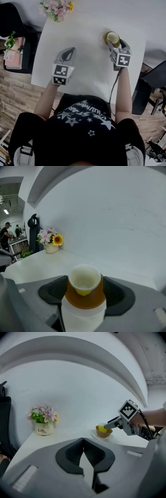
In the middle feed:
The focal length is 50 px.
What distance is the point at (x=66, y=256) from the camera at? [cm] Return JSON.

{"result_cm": 33.5}

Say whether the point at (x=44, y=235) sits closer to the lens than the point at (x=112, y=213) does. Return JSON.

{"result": false}

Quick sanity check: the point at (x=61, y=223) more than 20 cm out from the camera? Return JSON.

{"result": true}

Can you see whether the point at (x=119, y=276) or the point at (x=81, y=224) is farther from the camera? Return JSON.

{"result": "point at (x=81, y=224)"}

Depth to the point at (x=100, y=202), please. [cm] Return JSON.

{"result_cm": 17.4}

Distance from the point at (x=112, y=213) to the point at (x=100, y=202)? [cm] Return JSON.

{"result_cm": 7.4}

